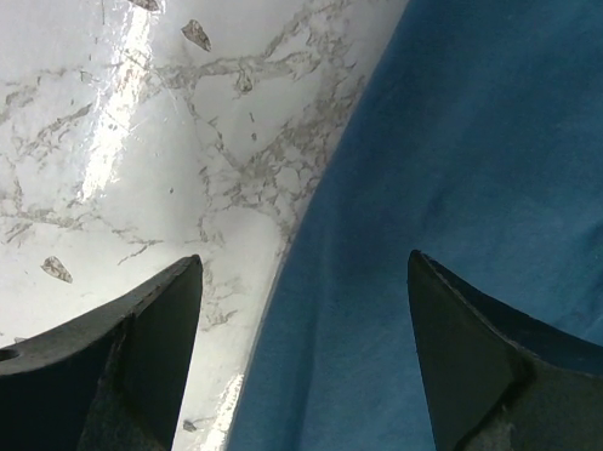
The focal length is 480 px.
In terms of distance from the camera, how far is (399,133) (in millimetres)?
148

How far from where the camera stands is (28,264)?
15.8 cm

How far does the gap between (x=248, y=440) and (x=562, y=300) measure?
0.450 feet

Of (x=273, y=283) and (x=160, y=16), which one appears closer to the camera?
(x=160, y=16)

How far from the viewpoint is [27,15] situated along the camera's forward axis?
0.127 meters

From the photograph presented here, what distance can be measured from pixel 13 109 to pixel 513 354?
14.3 cm

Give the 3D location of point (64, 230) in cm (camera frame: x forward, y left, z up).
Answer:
(15.4, 7.7, -0.2)

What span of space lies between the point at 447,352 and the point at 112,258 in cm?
11.1

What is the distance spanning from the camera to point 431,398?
12.3 cm

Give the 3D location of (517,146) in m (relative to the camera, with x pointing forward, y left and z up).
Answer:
(0.154, -0.071, 0.026)

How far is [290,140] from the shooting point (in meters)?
0.148

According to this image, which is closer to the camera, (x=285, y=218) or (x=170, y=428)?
(x=170, y=428)

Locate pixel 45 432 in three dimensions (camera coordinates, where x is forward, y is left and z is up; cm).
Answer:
(6.3, 3.4, -2.7)

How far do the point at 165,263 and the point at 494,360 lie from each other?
0.114 m

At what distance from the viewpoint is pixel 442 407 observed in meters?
0.114

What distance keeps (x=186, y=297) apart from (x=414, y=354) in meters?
0.099

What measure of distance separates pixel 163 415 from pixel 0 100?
0.100m

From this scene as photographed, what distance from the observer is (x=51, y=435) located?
2.55 inches

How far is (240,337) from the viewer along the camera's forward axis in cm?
17.8

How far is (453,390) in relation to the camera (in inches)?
4.13

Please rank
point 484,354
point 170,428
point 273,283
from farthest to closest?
point 273,283 > point 170,428 > point 484,354

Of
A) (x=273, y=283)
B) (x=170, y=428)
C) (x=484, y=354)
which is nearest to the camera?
(x=484, y=354)

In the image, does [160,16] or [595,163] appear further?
[595,163]
